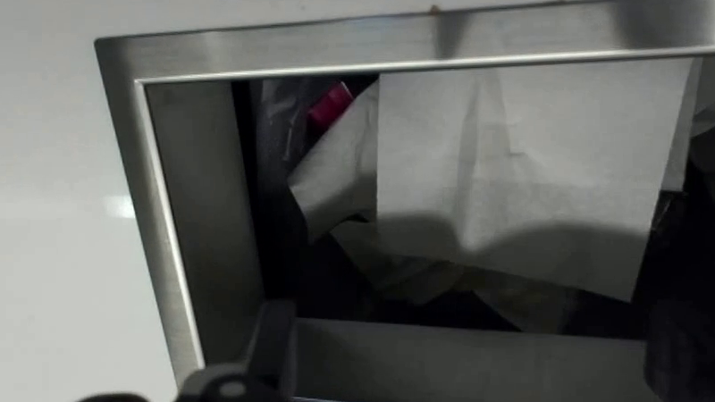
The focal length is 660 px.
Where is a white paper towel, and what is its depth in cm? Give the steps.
Location: (530, 156)
Opposite edges: (378, 174), (664, 180)
Apparent size = √((664 - 378)² + (180 - 174)²) = 286 px
Physical size ≈ 14.7 cm
Depth = focal length · physical size / apparent size = 660 · 14.7 / 286 = 33.9 cm
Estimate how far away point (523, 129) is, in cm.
34.9
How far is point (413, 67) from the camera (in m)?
0.231
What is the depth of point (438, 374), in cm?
32.2
